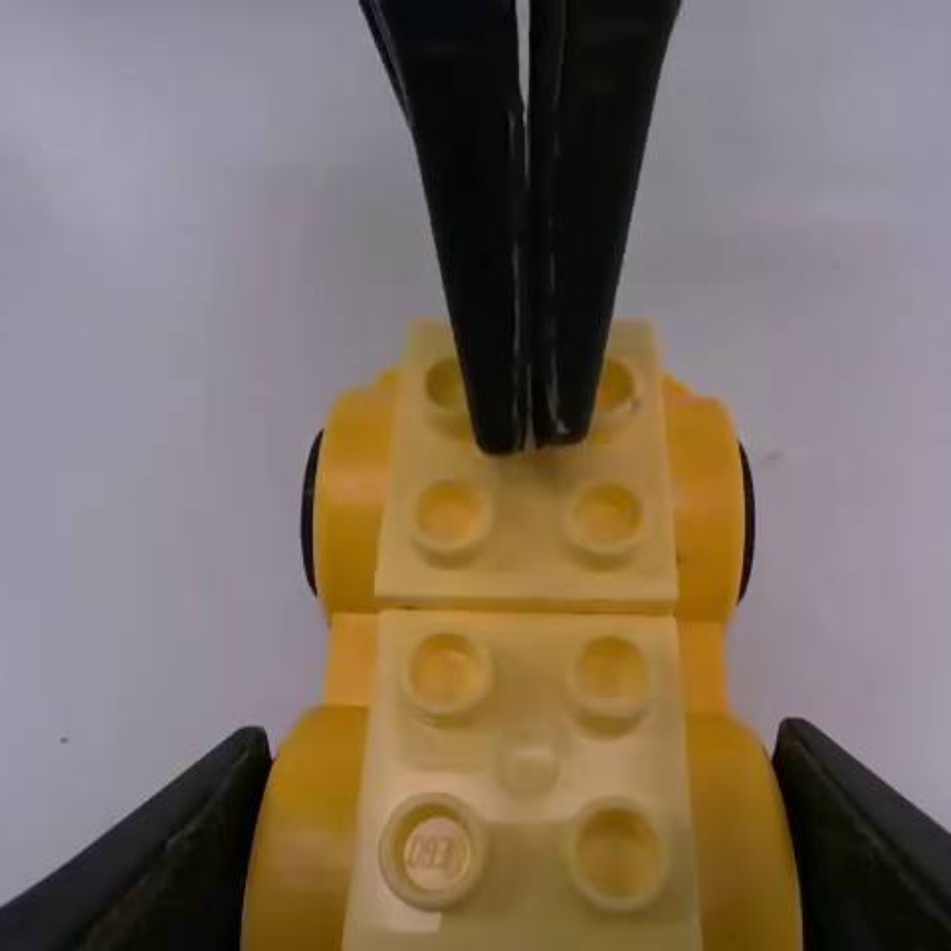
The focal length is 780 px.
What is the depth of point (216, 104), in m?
0.18
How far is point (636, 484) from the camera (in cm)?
8.5
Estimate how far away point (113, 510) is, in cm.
13.0
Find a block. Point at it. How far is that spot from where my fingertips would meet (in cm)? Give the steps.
Where the fingertips would meet: at (525, 769), depth: about 9.5 cm
Block: at (524, 797), depth: about 7.2 cm
Ahead = object depth - fingertip depth = 7.2 - 9.5 = -2.3 cm
Right of the fingertips: about 0.0 cm
Down from the fingertips: about -0.6 cm
Straight-line distance = sqrt(ahead^2 + right^2 + down^2) = sqrt((-2.3)^2 + 0.0^2 + (-0.6)^2) = 2.4 cm
